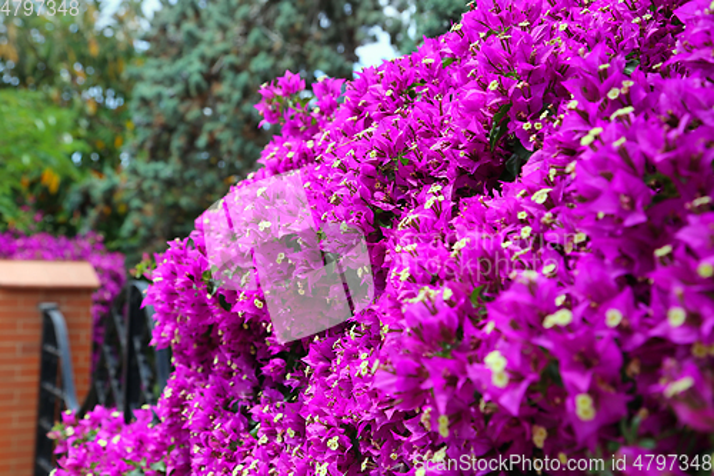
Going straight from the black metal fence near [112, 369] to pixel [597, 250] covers 2.09 m.
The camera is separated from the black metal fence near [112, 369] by 2.87 m.
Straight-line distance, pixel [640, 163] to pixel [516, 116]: 0.30 m.
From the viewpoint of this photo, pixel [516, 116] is 1.50 m away.
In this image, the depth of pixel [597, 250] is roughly 1.30 m.
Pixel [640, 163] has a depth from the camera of 1.26 m.
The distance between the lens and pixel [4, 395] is 3.23 m.
